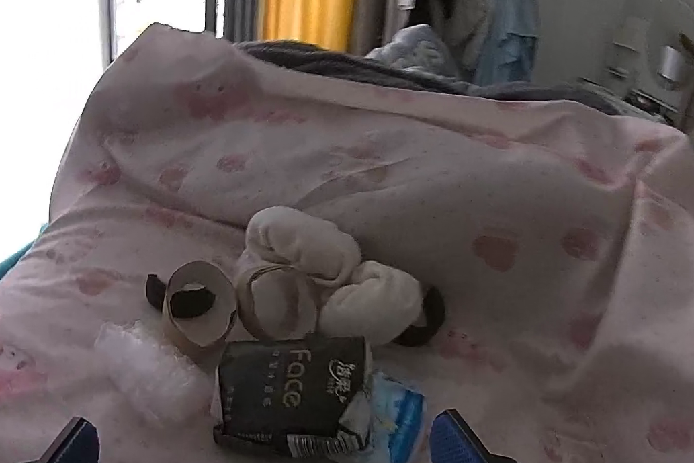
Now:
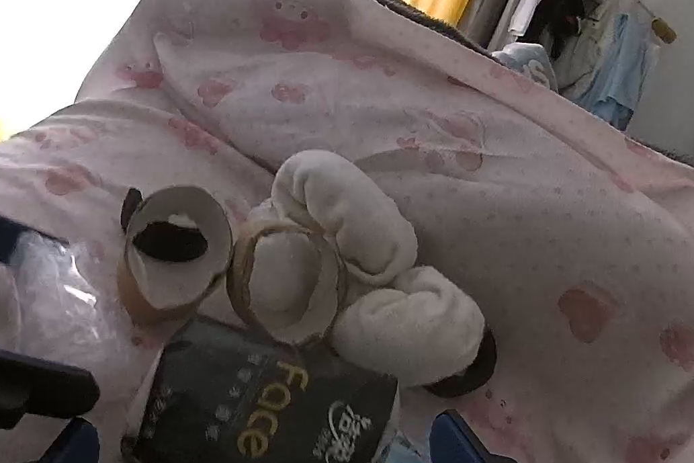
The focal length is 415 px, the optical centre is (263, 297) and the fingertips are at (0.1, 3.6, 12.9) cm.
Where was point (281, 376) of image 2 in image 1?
[295, 357]
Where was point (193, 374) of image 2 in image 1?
[243, 374]
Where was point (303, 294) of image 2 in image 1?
[291, 308]
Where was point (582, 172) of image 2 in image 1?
[462, 149]
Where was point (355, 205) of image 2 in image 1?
[306, 237]
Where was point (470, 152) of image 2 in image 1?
[376, 167]
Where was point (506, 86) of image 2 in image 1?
[391, 100]
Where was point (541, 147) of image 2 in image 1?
[427, 142]
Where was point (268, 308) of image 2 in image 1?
[272, 324]
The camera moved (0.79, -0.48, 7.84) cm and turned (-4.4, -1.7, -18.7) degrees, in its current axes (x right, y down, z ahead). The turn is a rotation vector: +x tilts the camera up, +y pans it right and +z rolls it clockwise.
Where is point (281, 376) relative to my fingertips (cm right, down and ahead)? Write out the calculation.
Same point in image 1: (295, 357)
Lens distortion: small
With the camera's turn undone = (295, 357) rotated by (4.4, 1.7, 18.7) degrees = (291, 334)
Disparity in y = 334 − 376 = -42 px
Pixels from centre = 334 − 297 = 37 px
Depth = (focal length × move down − pixels from centre × move ahead) / disparity = (415 × (-0.48) − 37 × 7.84) / (-42) = (-199.2 − 290.08) / (-42) = -489.28 / (-42) = 11.6 cm
Right of the camera = (x − centre x) × depth / focal length = (281 − 263) × 11.6 / 415 = 0.5 cm
Down from the camera = (y − centre y) × depth / focal length = (376 − 297) × 11.6 / 415 = 2.2 cm
Offset = (right, down, depth) − fingertips = (0.5, 2.2, 11.6) − (0.1, 3.6, 12.9) = (0.4, -1.4, -1.3) cm
Between the fingers? maybe
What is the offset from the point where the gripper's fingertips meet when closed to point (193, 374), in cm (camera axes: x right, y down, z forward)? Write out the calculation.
Same point in image 1: (243, 374)
Lens distortion: small
With the camera's turn undone = (243, 374) rotated by (4.4, 1.7, 18.7) degrees = (237, 334)
Disparity in x = 237 − 193 = 44 px
Pixels from centre = 237 − 263 = -26 px
Depth = (focal length × move right − pixels from centre × move ahead) / disparity = (415 × 0.79 − (-26) × 7.84) / 44 = (327.85 − (-203.84)) / 44 = 531.69 / 44 = 12.1 cm
Right of the camera = (x − centre x) × depth / focal length = (193 − 263) × 12.1 / 415 = -2.0 cm
Down from the camera = (y − centre y) × depth / focal length = (374 − 297) × 12.1 / 415 = 2.2 cm
Offset = (right, down, depth) − fingertips = (-2.0, 2.2, 12.1) − (0.1, 3.6, 12.9) = (-2.1, -1.4, -0.8) cm
Between the fingers? maybe
